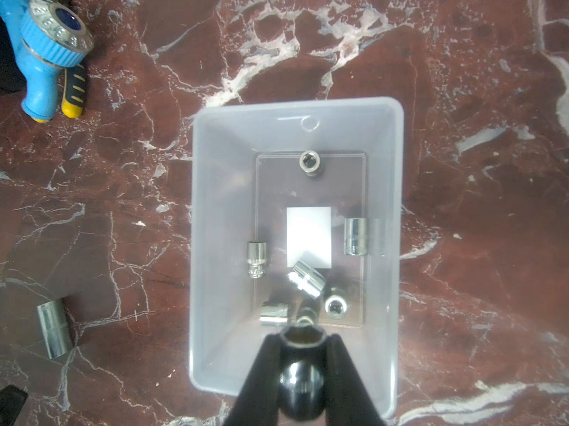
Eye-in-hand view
**Question:** Please report the distance between the lens and the spot at (161, 239). (in centimetres) Format: JSON
**Answer:** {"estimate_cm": 22.6}

**Question:** I'd like the distance from the camera to the spot at (78, 189). (in centimetres) Format: JSON
**Answer:** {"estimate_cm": 24.7}

**Question:** The spot at (446, 87) and the spot at (376, 396): which is further from the camera? Format: JSON
**Answer:** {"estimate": "spot at (446, 87)"}

**Question:** the depth at the spot at (522, 290)? (in centimetres) Format: JSON
**Answer:** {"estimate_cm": 15.8}

**Question:** Between the spot at (297, 82) and the spot at (161, 239), what's the distance? (in centimetres) Format: JSON
**Answer:** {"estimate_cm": 17.5}

**Question:** distance from camera to the spot at (297, 82)? (in centimetres) Format: JSON
**Answer:** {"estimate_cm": 19.4}

